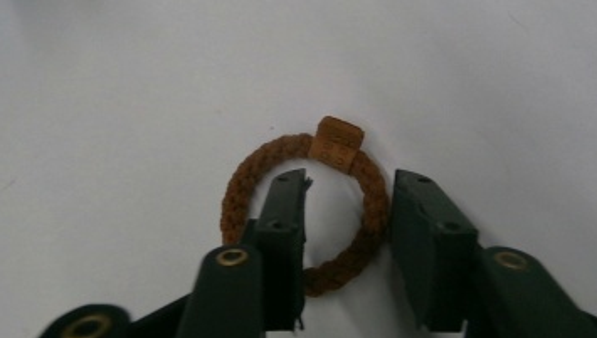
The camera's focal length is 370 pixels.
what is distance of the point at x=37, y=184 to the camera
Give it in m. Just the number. 0.147
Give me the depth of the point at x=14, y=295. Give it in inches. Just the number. 5.3
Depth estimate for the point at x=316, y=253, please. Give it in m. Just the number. 0.114
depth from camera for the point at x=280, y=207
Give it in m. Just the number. 0.080
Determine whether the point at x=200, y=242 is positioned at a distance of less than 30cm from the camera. yes
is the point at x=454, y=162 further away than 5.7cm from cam yes
